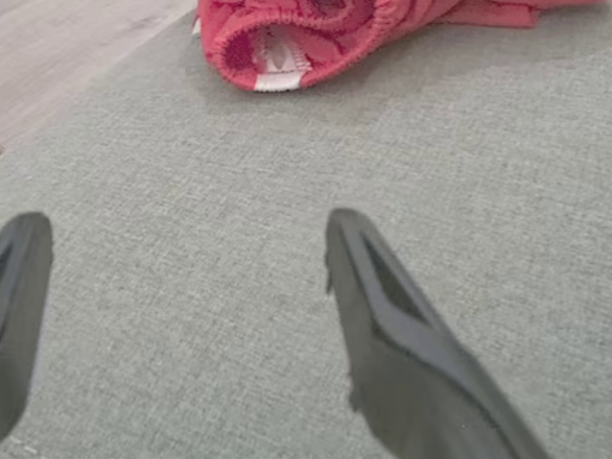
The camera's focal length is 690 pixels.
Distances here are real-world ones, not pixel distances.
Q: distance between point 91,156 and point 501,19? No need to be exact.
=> 19 centimeters.
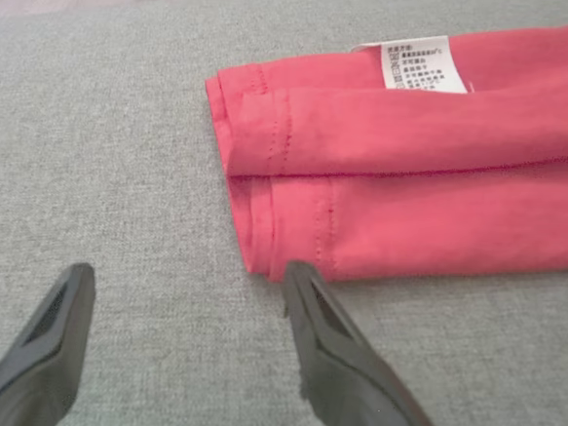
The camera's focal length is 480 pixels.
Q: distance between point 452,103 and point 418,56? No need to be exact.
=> 3 centimeters.
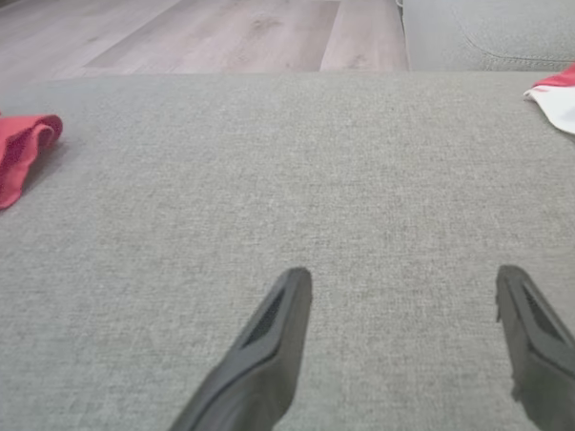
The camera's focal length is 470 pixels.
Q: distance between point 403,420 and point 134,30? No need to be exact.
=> 201 centimeters.
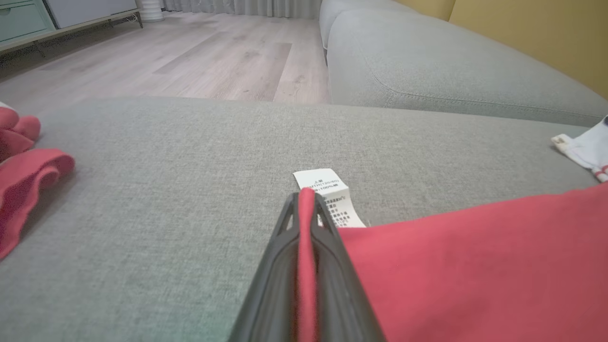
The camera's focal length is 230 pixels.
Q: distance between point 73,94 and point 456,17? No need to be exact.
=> 189 centimeters.
